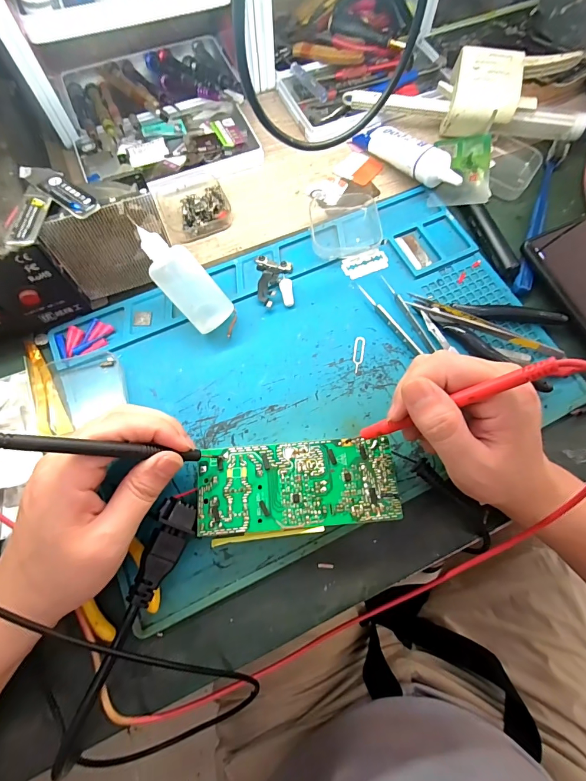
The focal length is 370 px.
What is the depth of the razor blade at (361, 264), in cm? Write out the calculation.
Opposite edges: (343, 272), (386, 255)
Physical size ≈ 4.2 cm
Size in the image = sqrt((386 - 343)^2 + (272 - 255)^2) = 46 px
Distance = focal length * physical size / size in the image = 370 * 4.2 / 46 = 33.8 cm
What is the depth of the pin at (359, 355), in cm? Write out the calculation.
Opposite edges: (360, 336), (355, 374)
Physical size ≈ 3.2 cm
Size in the image = sqrt((360 - 355)^2 + (374 - 336)^2) = 38 px
Distance = focal length * physical size / size in the image = 370 * 3.2 / 38 = 31.2 cm
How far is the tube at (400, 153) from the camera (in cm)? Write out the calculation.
Opposite edges: (368, 130), (461, 184)
Physical size ≈ 10.6 cm
Size in the image = sqrt((461 - 368)^2 + (184 - 130)^2) = 108 px
Distance = focal length * physical size / size in the image = 370 * 10.6 / 108 = 36.3 cm
